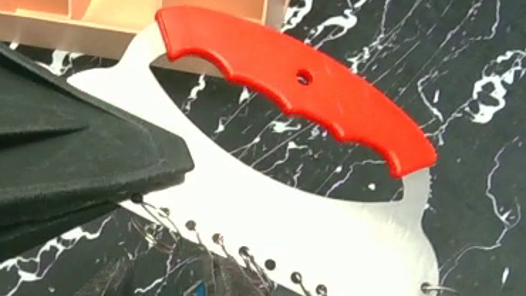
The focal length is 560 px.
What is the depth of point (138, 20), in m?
0.465
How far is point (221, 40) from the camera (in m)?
0.200
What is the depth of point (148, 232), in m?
0.406
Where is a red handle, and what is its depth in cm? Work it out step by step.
Position in the image: (307, 84)
Endpoints: (160, 10), (436, 155)
Size in the image = √((436 − 160)² + (155 − 10)²) = 312 px
Physical size ≈ 11.5 cm
Depth = focal length × physical size / size in the image = 560 × 11.5 / 312 = 20.6 cm
